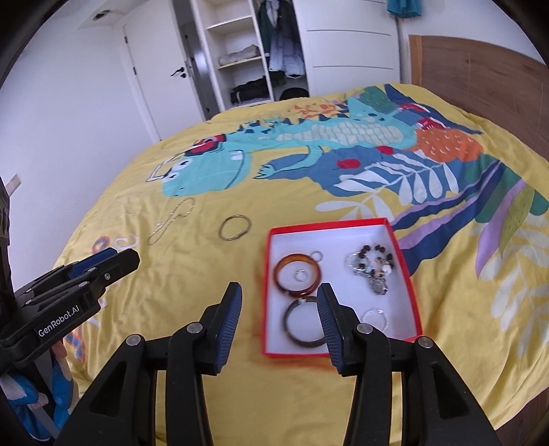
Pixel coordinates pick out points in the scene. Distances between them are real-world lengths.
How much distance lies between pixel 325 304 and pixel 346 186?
1.290 feet

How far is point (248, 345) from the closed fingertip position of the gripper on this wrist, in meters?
0.184

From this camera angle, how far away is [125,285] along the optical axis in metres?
0.369

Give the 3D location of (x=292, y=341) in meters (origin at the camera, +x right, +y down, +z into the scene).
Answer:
(0.018, 0.144, 0.259)

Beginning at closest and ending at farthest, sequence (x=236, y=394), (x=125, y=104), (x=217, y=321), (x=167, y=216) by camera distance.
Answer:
(x=217, y=321)
(x=236, y=394)
(x=167, y=216)
(x=125, y=104)

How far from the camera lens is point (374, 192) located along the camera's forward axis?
0.418 m

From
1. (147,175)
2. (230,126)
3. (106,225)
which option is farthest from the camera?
(230,126)

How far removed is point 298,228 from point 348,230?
87mm

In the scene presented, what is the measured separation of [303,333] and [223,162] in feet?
1.889

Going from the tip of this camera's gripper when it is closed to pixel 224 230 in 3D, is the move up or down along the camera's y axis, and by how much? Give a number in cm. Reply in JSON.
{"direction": "up", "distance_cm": 4.3}

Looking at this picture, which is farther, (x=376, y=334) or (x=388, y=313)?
(x=388, y=313)

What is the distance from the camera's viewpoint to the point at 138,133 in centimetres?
179.4

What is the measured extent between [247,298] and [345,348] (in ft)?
0.869

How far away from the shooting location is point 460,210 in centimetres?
31.7

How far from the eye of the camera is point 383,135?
0.598 meters

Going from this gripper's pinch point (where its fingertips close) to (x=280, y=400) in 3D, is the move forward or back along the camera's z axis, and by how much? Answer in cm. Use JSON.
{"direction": "forward", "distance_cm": 7.4}

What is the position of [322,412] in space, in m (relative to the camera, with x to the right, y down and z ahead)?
(0.052, 0.214, 0.184)

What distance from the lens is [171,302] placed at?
33.0 centimetres

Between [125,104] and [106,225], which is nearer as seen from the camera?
[106,225]

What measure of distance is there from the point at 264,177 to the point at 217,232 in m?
0.197

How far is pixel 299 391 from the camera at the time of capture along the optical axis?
207 mm

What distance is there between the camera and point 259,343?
0.263 metres

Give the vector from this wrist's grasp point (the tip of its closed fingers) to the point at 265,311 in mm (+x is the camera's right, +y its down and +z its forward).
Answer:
(-20, 66, 138)

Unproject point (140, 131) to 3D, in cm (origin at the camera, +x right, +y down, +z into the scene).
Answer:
(-159.0, -117.0, 183.2)

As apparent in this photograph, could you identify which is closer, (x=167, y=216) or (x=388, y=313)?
(x=388, y=313)

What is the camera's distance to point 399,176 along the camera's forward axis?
1.430 ft

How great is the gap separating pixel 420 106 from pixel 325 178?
0.623 m
